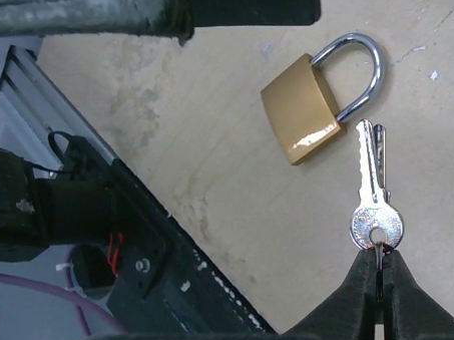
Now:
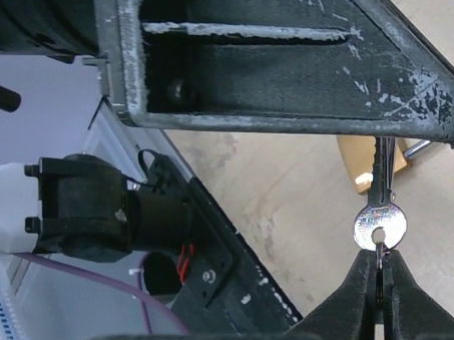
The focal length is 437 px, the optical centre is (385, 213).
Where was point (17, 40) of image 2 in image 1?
moved
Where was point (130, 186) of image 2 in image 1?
[41, 174]
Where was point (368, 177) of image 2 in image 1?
[300, 146]
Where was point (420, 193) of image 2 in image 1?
[357, 158]
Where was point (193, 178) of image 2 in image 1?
[116, 159]
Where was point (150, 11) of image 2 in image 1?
moved
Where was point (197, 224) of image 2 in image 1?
[125, 210]
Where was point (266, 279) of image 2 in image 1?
[204, 263]
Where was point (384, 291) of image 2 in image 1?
on the gripper
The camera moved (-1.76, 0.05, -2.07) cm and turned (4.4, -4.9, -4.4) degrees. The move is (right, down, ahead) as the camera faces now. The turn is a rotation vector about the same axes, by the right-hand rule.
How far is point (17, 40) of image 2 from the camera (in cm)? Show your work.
Same point in image 1: it moved, so can't triangulate
Depth ~ 15.8 cm
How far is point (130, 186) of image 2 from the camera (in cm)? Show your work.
Same point in image 1: (41, 174)
Lens distortion: too large to triangulate
Depth ~ 55.2 cm
